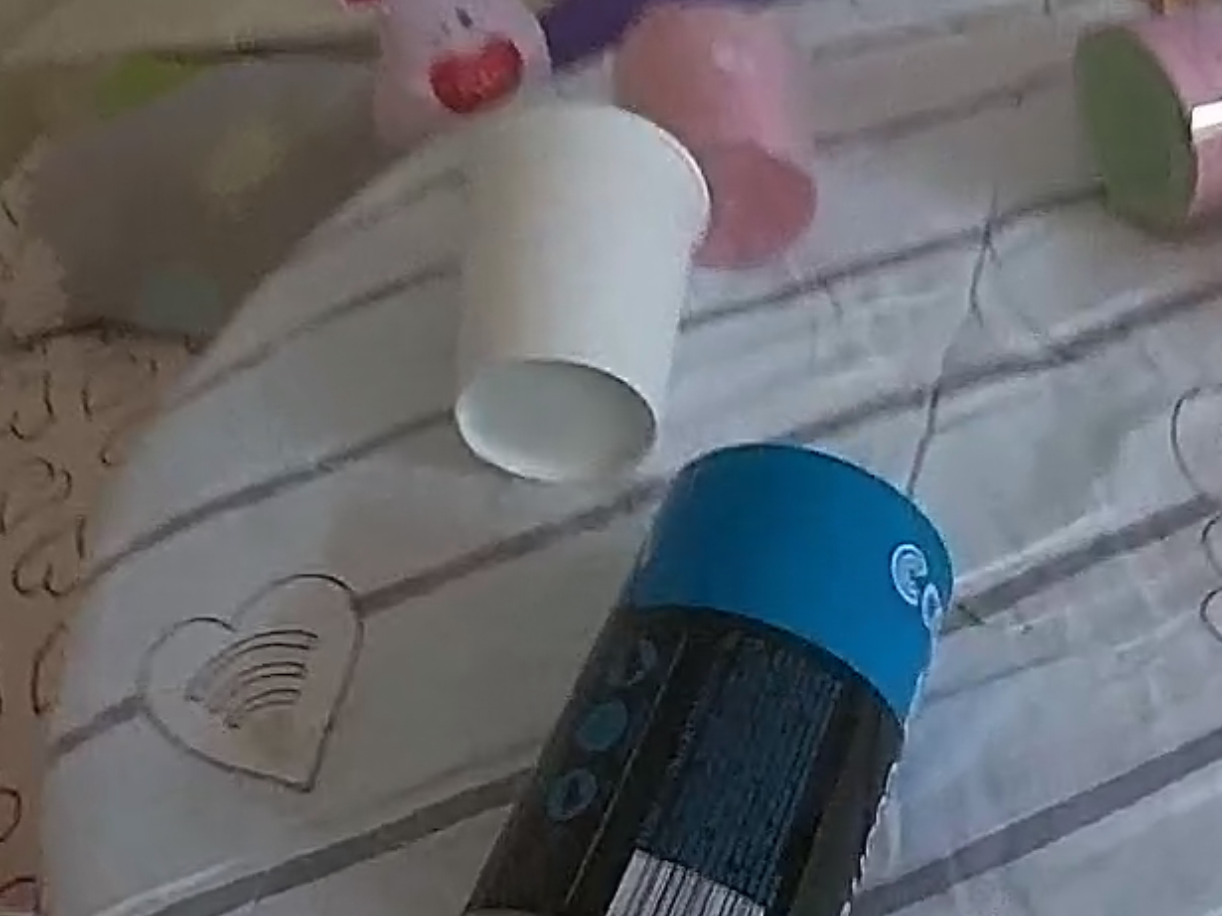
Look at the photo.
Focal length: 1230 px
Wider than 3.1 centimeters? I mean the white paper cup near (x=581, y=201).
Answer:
yep
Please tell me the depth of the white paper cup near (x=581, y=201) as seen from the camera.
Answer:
30.9 centimeters
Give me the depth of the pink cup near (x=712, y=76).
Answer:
33.8 centimeters
